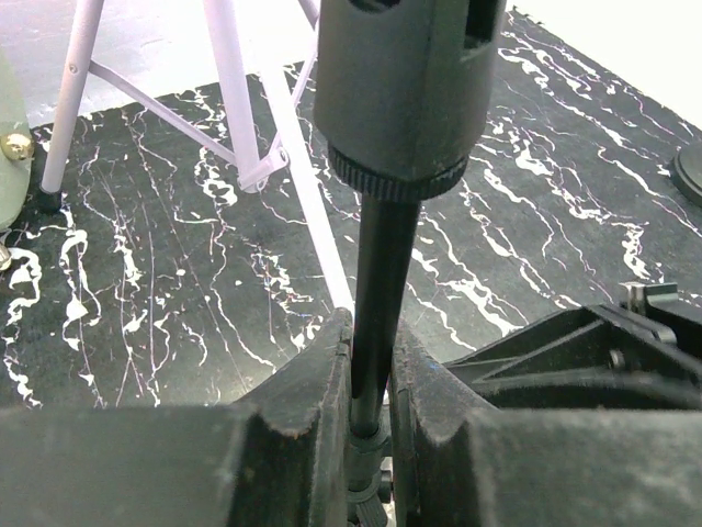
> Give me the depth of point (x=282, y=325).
Close to 0.366 meters.
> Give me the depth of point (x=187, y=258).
Close to 0.404 meters.
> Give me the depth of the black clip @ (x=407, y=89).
Close to 0.064 meters.
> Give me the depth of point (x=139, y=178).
Close to 0.463 meters.
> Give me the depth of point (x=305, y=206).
Close to 0.293 meters.
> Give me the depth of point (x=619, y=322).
Close to 0.139 meters.
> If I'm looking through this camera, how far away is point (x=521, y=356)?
Somewhere near 0.169 meters.
